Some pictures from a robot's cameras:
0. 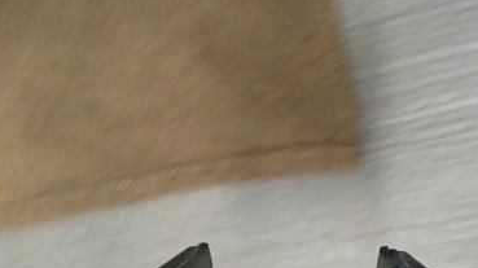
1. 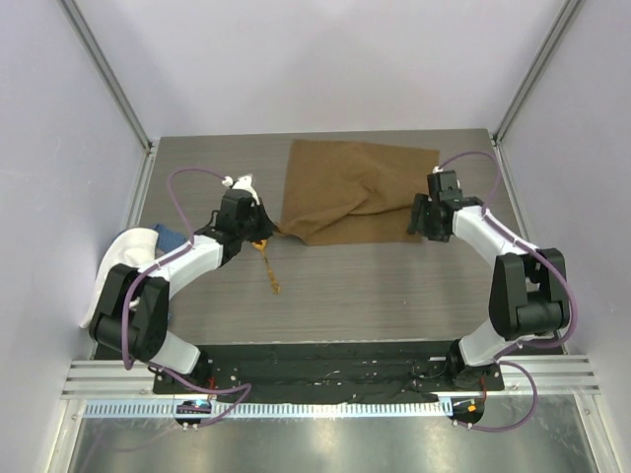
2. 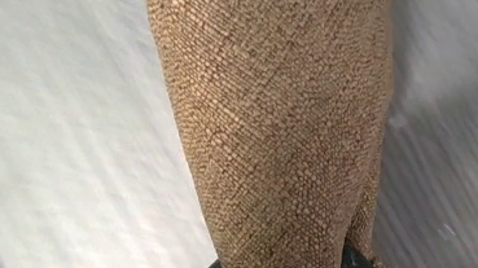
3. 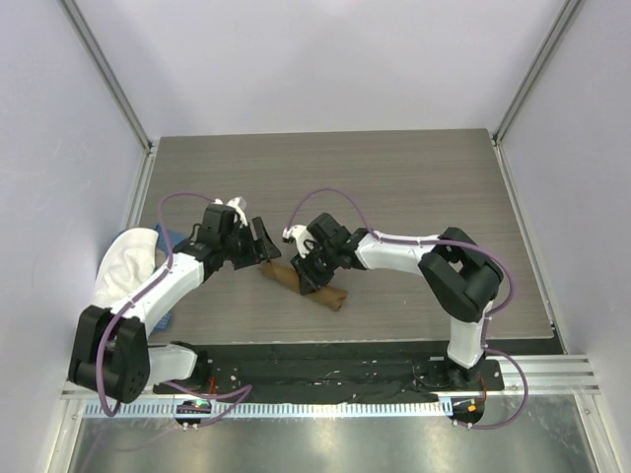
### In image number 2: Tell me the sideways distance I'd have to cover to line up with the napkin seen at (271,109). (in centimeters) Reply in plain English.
Best guess: 0.4cm left.

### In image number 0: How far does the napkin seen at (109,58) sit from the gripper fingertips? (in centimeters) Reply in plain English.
Distance is 10.7cm.

